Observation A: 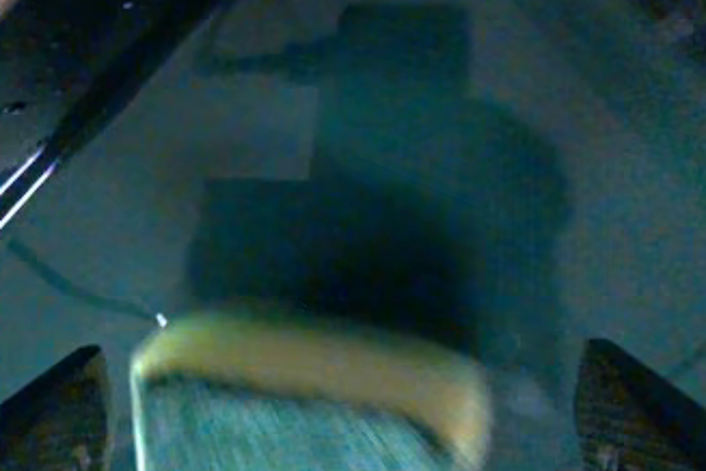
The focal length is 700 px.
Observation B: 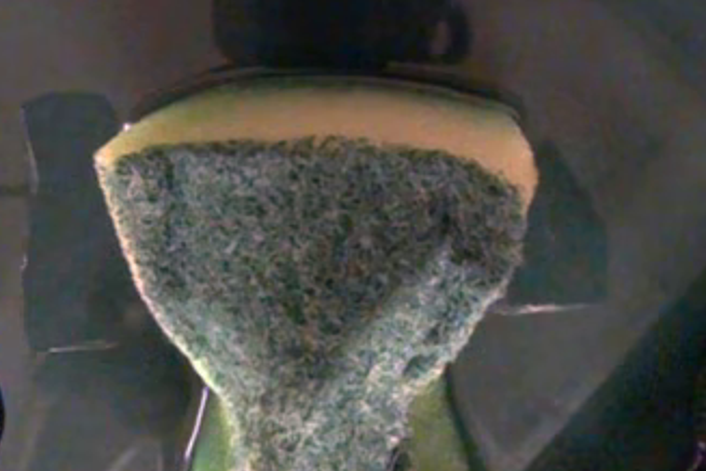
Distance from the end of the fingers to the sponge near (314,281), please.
2.4 centimetres
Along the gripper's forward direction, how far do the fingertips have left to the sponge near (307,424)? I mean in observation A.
1.2 centimetres
